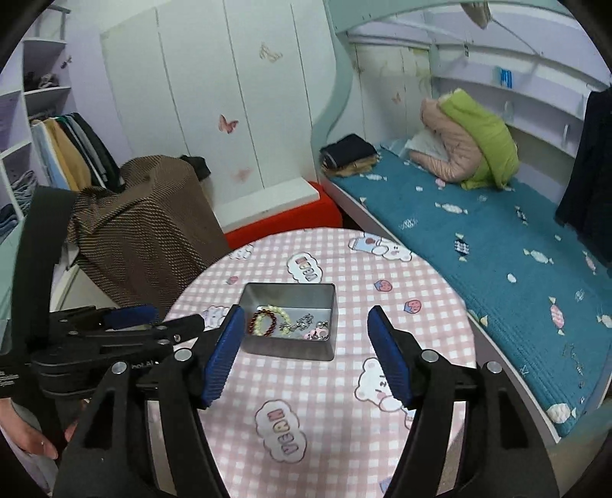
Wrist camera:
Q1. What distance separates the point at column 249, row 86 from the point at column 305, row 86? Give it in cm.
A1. It's about 34.0 cm.

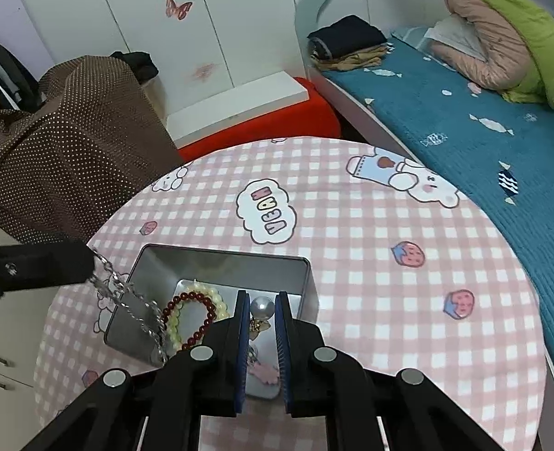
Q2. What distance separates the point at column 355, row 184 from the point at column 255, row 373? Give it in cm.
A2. It's about 21.4 cm.

